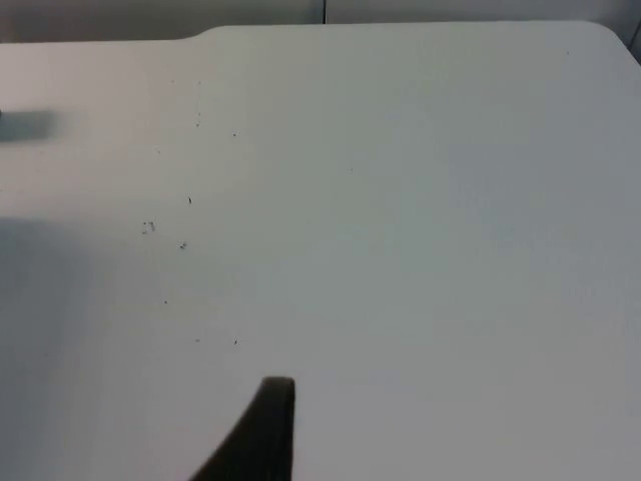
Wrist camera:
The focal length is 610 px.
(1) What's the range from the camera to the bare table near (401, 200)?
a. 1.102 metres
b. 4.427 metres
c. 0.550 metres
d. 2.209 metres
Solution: c
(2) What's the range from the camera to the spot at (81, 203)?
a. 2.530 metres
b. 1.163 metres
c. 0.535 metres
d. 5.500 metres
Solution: c
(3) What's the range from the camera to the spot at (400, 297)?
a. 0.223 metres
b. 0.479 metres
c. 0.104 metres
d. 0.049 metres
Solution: b
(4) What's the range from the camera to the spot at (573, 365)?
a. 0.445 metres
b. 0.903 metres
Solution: a
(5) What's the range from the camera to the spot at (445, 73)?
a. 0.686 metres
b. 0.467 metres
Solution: a
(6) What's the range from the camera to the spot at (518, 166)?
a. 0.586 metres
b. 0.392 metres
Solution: a
